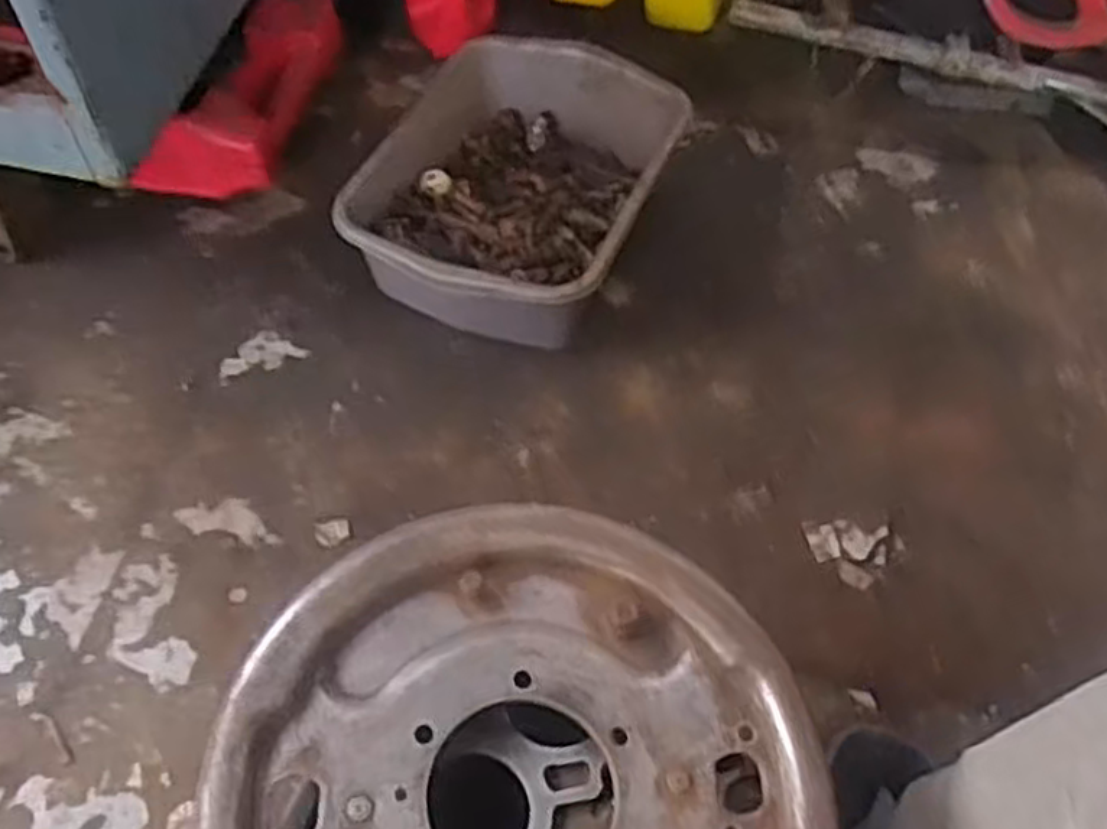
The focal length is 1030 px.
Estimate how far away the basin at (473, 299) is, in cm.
104.9
